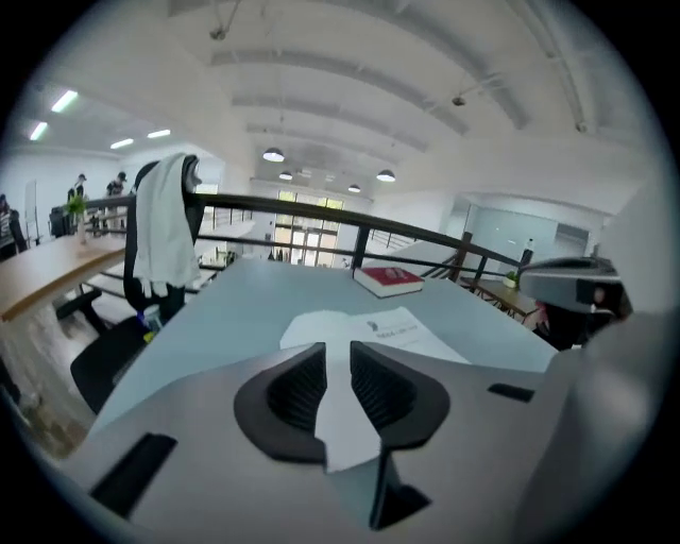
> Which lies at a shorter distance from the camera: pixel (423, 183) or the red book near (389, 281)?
red book near (389, 281)
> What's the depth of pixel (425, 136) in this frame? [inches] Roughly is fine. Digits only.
133
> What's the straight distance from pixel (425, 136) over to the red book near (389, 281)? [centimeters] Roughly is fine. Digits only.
516
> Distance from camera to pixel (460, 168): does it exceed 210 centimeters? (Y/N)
Y
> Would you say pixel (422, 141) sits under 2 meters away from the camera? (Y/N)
N
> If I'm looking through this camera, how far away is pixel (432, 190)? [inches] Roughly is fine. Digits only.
156
